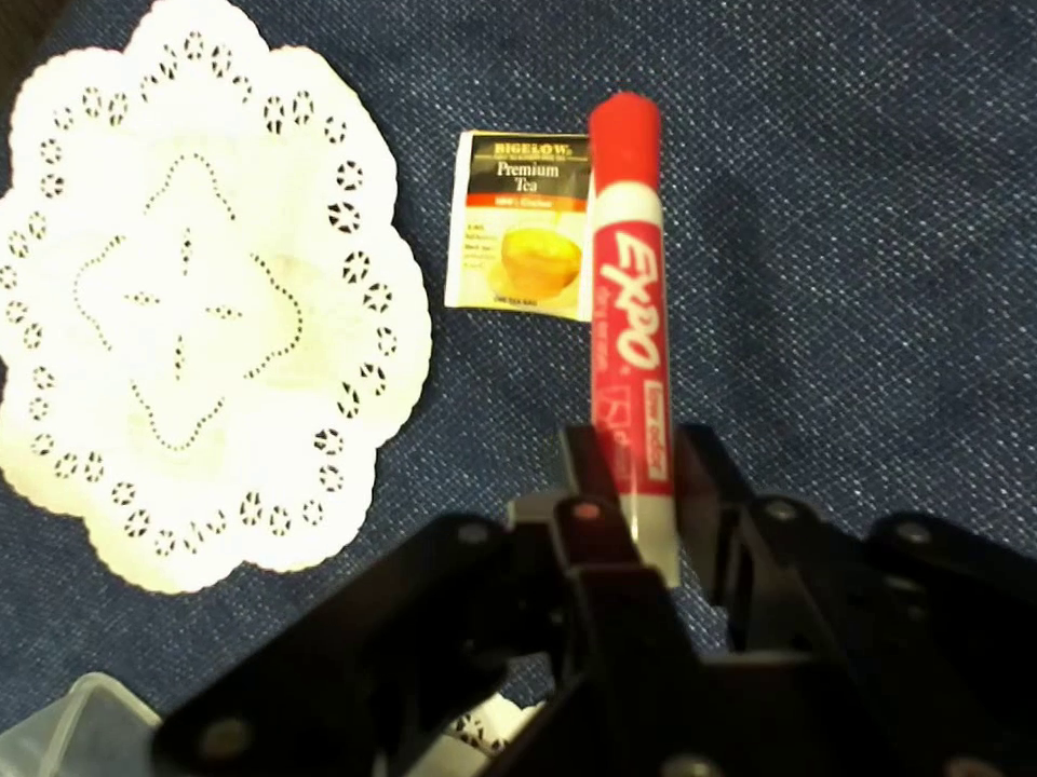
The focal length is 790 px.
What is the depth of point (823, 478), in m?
0.249
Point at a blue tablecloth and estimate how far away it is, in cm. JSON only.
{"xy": [894, 259], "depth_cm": 23.9}
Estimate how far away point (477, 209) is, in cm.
28.4
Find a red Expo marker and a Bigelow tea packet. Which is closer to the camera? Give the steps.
Red Expo marker: pixel (631, 314), depth ≈ 17.8 cm
Bigelow tea packet: pixel (520, 228), depth ≈ 27.9 cm
Comparison: 17.8 < 27.9
Closer to the camera: red Expo marker
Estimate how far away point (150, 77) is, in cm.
33.3
